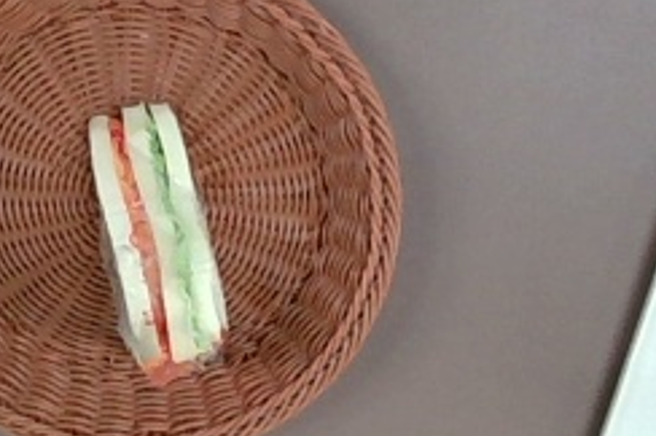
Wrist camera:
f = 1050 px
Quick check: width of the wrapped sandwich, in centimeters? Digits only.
5.2
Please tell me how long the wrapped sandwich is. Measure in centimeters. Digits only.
14.4
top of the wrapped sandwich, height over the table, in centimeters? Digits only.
12.3
